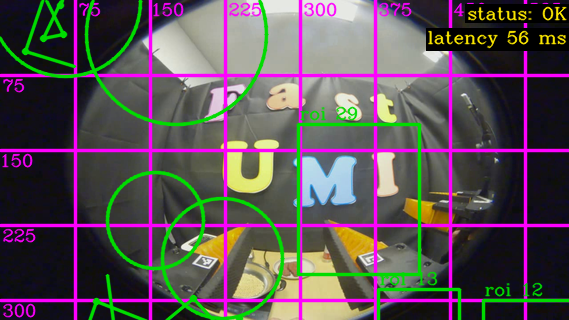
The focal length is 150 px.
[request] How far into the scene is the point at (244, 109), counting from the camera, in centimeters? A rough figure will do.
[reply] 86cm
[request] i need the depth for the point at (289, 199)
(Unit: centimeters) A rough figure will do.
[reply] 76cm
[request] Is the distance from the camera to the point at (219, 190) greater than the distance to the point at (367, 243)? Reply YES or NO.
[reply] YES
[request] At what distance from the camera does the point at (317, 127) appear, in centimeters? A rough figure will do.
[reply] 80cm
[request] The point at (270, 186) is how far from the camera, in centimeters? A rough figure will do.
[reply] 77cm
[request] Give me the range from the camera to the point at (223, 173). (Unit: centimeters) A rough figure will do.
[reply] 77cm
